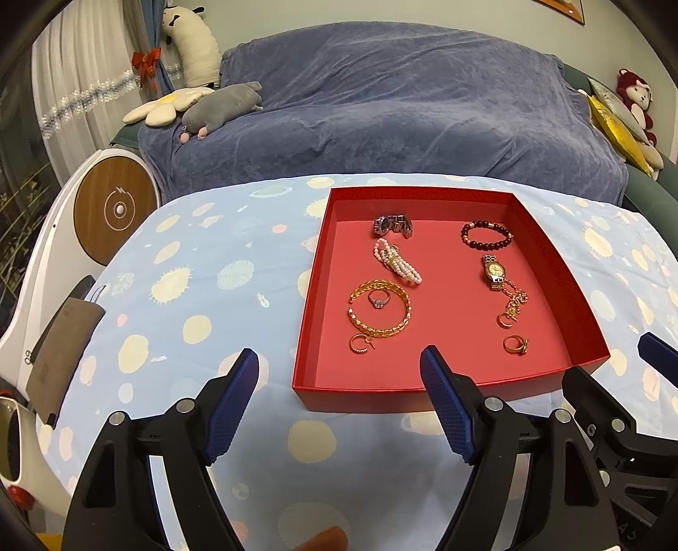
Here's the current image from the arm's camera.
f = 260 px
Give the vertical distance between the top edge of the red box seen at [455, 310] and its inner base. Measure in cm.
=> 4.4
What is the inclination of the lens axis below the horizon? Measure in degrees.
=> 45
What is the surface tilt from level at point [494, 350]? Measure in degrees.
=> 0
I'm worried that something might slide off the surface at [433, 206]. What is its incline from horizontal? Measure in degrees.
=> 82
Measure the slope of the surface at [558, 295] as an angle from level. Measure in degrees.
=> 90
